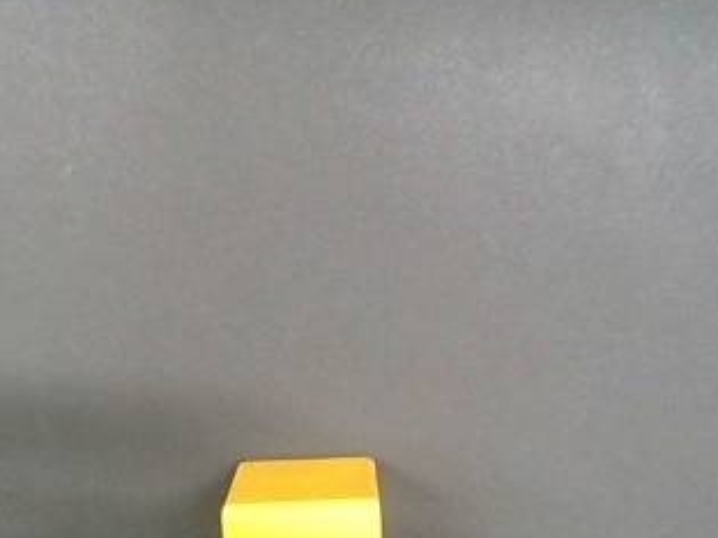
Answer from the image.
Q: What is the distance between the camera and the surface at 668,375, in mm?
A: 324mm
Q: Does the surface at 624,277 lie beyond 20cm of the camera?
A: yes
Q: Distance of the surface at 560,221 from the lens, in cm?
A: 32.0cm
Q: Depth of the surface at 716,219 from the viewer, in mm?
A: 322mm
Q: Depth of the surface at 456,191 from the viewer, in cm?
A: 31.8cm
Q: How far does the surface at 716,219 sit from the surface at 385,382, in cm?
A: 12.9cm
